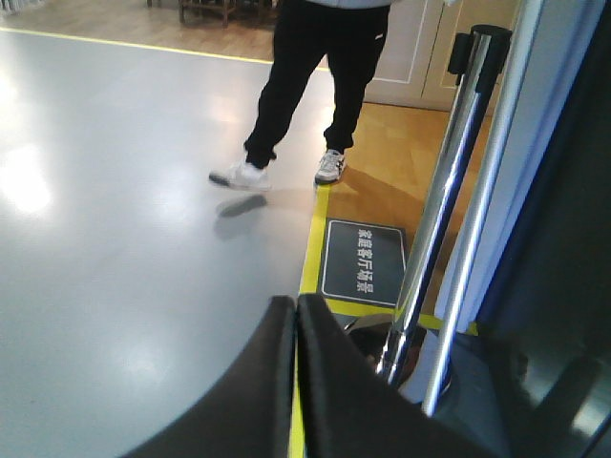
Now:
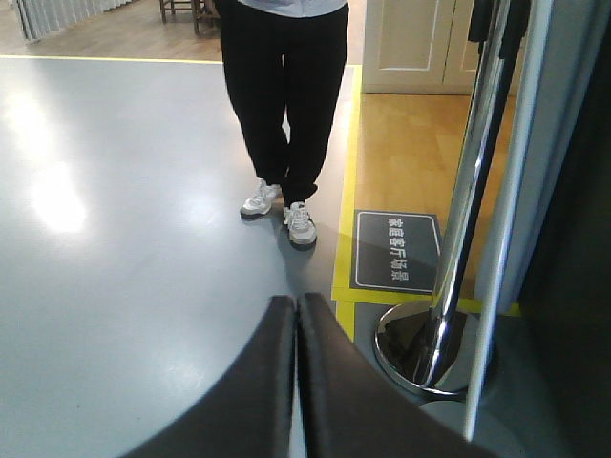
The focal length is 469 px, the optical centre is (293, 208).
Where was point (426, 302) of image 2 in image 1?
[388, 316]
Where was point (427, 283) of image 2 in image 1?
[390, 297]
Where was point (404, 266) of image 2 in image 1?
[370, 278]
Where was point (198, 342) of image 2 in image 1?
[159, 341]
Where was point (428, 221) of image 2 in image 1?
[396, 235]
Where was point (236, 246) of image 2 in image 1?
[205, 246]
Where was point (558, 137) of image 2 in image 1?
[525, 169]
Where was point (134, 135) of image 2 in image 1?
[109, 123]
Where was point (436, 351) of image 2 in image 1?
[394, 365]
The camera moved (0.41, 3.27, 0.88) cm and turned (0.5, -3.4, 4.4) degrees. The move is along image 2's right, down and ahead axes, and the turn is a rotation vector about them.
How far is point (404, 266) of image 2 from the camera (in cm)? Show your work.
Same point in image 1: (370, 278)
Lens distortion: small
Without the rotation = (370, 278) rotated by (-0.5, 3.4, -4.4) degrees = (404, 276)
Parallax in y = 276 - 266 = 10 px
Pixels from centre = 276 - 208 = 68 px
Depth = (focal length * move down - pixels from centre * move ahead) / parallax = (469 * 3.27 - 68 * 0.88) / 10 = (1533.63 - 59.84) / 10 = 1473.79 / 10 = 147.4 cm
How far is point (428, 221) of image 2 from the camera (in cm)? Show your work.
Same point in image 1: (396, 235)
Lens distortion: small
Without the rotation = (396, 235) rotated by (-0.5, 3.4, -4.4) degrees = (428, 230)
Parallax in y = 230 - 221 = 9 px, too small to triangulate
Depth ≈ 167.2 cm
